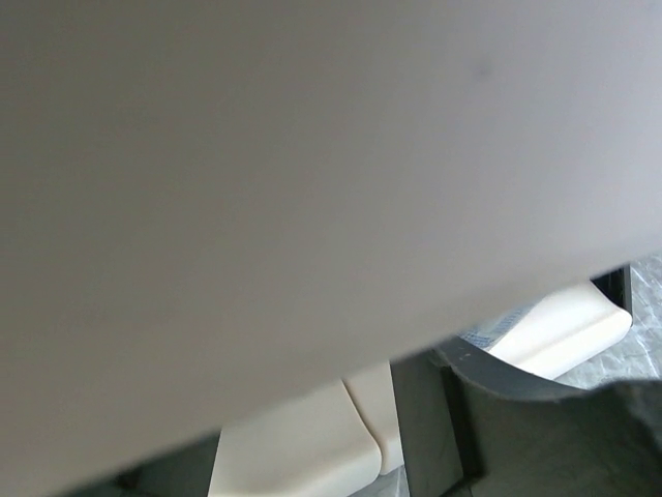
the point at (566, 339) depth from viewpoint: 0.27 m.
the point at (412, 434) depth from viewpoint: 0.10 m.
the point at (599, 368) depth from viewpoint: 0.30 m.
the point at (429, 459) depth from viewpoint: 0.08 m.
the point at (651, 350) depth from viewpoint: 0.32 m.
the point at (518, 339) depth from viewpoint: 0.26 m.
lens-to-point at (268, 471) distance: 0.18 m.
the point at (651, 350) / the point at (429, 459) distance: 0.34 m.
